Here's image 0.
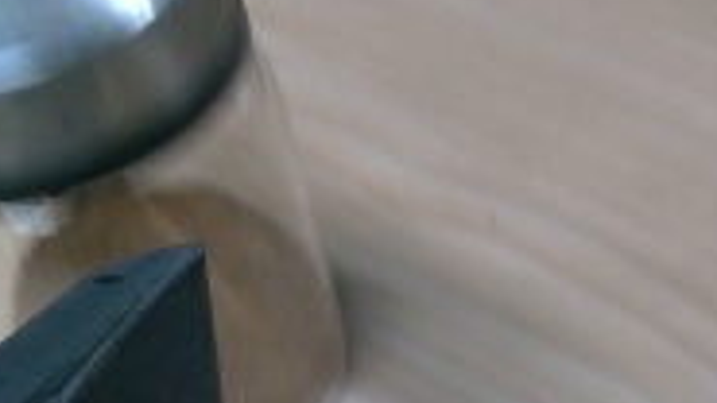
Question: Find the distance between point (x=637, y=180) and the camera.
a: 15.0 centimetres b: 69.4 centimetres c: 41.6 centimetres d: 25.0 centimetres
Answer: d

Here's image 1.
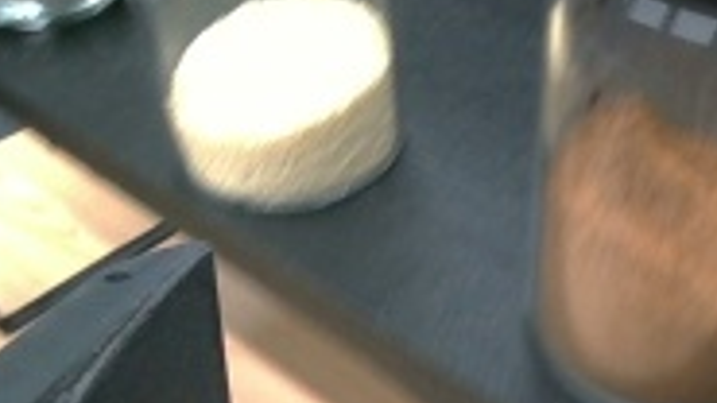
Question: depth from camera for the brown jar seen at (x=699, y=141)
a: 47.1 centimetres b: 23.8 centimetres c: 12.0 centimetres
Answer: c

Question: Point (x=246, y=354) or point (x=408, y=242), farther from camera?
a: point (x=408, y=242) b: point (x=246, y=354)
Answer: b

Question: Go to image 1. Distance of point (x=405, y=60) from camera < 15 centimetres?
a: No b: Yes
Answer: a

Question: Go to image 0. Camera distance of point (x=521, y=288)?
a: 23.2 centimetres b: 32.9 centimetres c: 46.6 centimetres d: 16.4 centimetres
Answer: a

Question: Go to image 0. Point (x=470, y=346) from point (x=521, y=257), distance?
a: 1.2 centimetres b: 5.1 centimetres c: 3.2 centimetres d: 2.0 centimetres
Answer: c

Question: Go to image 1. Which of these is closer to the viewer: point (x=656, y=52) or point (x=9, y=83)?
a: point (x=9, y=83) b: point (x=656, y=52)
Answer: b

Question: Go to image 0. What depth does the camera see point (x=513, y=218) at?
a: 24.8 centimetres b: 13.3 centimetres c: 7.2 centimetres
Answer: a

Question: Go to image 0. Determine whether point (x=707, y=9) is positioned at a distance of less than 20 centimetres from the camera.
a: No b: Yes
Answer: a

